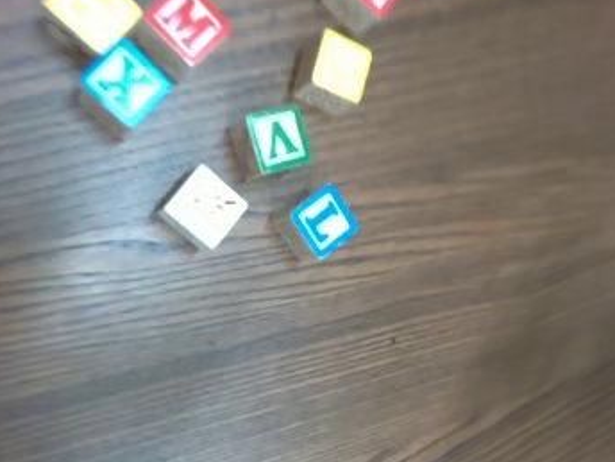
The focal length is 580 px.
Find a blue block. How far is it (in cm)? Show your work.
Pixel: (126, 81)
Opposite edges: (102, 106), (149, 59)
Size in pixels = sqrt((149 - 102)**2 + (106 - 59)**2) = 66 px
Physical size ~ 3.1 cm
Depth = focal length * physical size / size in pixels = 580 * 3.1 / 66 = 27.2 cm
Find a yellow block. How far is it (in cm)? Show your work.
Pixel: (344, 61)
Opposite edges: (329, 91), (354, 41)
Size in pixels = sqrt((354 - 329)**2 + (91 - 41)**2) = 56 px
Physical size ~ 3.1 cm
Depth = focal length * physical size / size in pixels = 580 * 3.1 / 56 = 32.1 cm
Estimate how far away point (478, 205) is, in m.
0.395
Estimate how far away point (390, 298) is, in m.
0.369
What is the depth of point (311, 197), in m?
0.307
